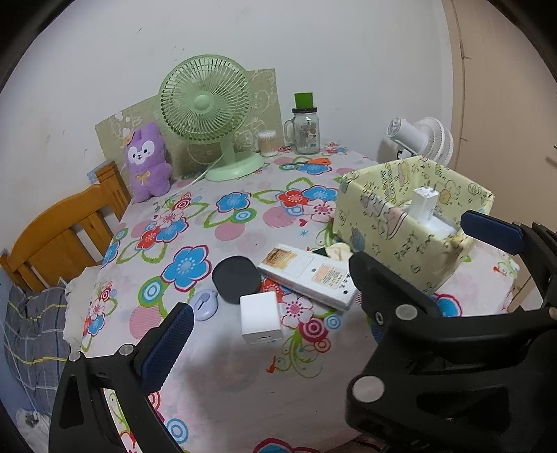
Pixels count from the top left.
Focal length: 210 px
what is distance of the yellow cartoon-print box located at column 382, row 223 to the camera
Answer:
About 19.8 cm.
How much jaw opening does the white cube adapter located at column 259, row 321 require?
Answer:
About 3.8 cm.
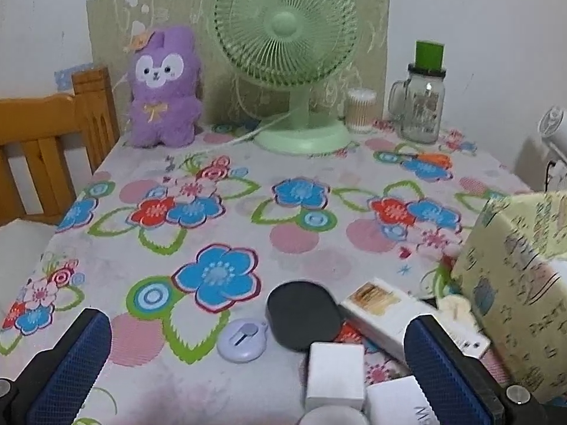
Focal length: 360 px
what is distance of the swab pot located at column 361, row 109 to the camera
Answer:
About 64.2 cm.
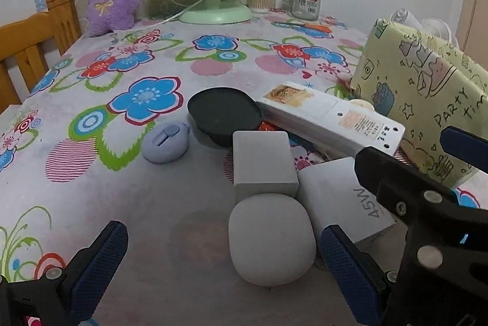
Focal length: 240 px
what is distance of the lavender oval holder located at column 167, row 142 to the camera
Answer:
About 18.0 cm.
